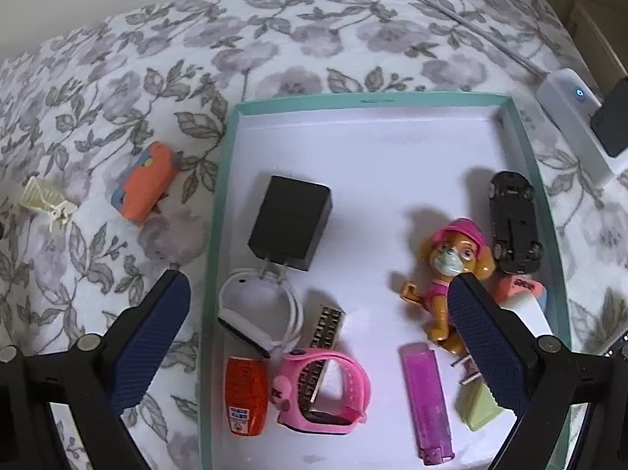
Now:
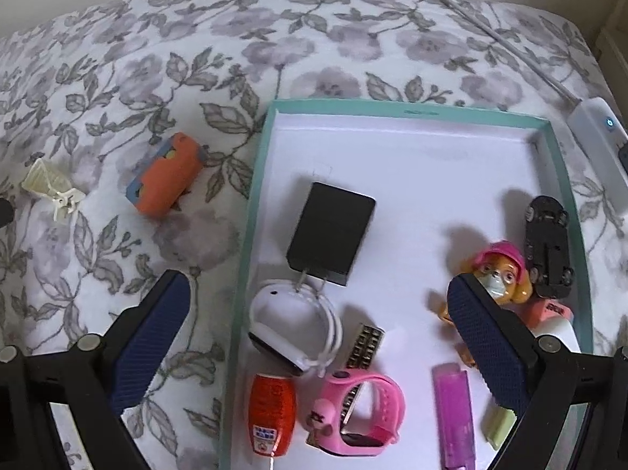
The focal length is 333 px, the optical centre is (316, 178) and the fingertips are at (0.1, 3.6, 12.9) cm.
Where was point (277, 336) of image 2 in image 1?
[244, 321]
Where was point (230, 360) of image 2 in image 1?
[203, 345]
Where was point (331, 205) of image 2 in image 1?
[288, 196]
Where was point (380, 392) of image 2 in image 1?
[346, 372]
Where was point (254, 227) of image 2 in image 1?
[221, 222]
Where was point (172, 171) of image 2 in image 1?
[151, 177]
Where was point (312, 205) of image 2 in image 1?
[271, 198]
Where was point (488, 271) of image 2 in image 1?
[445, 248]
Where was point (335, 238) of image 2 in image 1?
[292, 227]
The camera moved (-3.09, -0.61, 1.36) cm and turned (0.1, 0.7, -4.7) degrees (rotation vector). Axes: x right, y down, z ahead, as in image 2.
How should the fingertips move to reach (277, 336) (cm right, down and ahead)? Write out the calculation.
Same point in image 1: (244, 321)
Lens distortion: too large to triangulate
Estimated depth ≈ 16.2 cm
Right of the camera ≈ -2.1 cm
Down from the camera ≈ 8.4 cm
Offset = (right, down, depth) - fingertips = (-2.1, 8.4, 16.2) - (0.1, 3.6, 12.9) = (-2.2, 4.8, 3.3) cm
Would the fingertips close on that exact spot? no
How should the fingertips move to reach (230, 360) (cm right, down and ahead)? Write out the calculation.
Same point in image 1: (203, 345)
Lens distortion: too large to triangulate
Estimated depth ≈ 16.5 cm
Right of the camera ≈ -4.9 cm
Down from the camera ≈ 10.4 cm
Offset = (right, down, depth) - fingertips = (-4.9, 10.4, 16.5) - (0.1, 3.6, 12.9) = (-5.0, 6.8, 3.6) cm
Would the fingertips close on that exact spot? no
